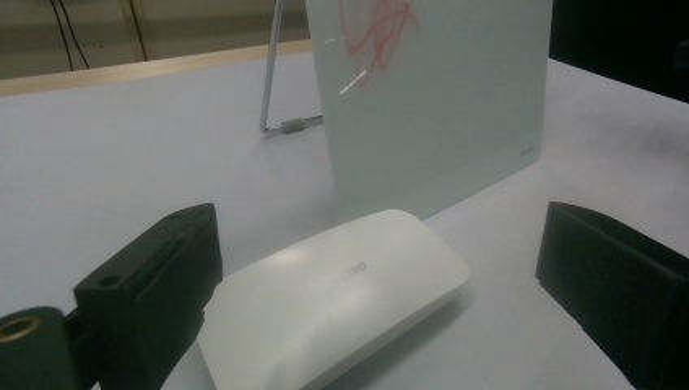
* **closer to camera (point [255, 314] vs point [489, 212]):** point [255, 314]
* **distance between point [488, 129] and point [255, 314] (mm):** 207
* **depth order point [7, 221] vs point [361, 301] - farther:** point [7, 221]
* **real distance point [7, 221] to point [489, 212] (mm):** 311
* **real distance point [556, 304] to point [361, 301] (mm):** 119
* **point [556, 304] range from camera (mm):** 197
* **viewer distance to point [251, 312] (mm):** 150
